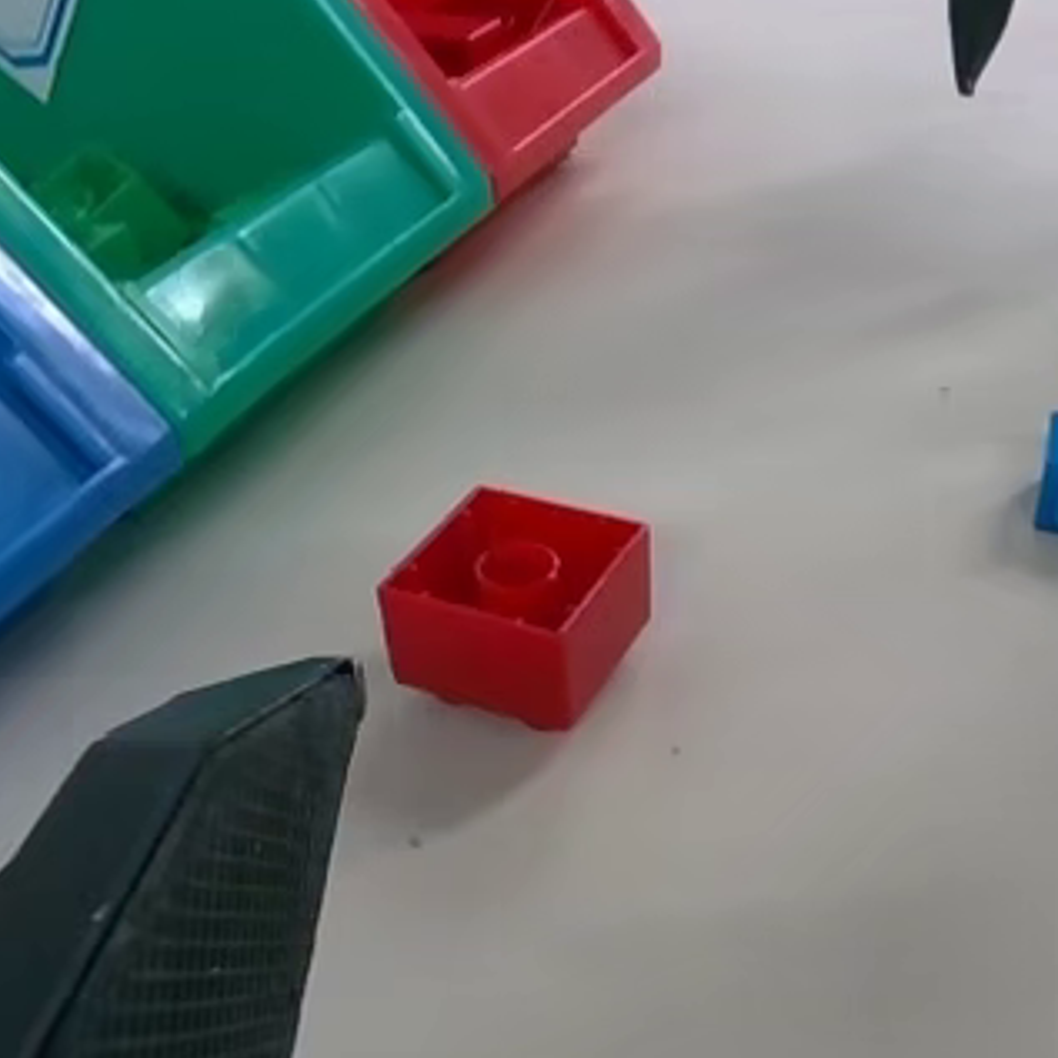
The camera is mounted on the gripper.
- If two balls were rolled at equal speed straight from the camera, one to the red block @ column 508, row 615 and one to the green block @ column 228, row 171, which object would be hit later, the red block @ column 508, row 615 or the green block @ column 228, row 171?
= the green block
- To crop this photo so the green block @ column 228, row 171 is cut out but the red block @ column 508, row 615 stays in, which side should be trimmed: left or right?
= left
